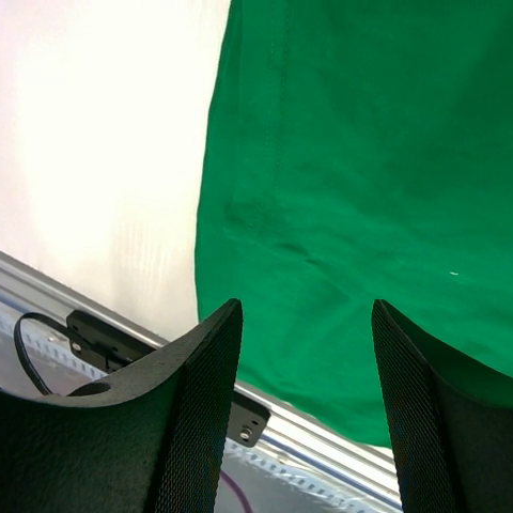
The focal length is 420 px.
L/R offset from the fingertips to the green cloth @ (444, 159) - Right 57 millimeters
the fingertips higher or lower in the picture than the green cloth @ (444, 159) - Lower
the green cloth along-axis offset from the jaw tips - 59 millimeters
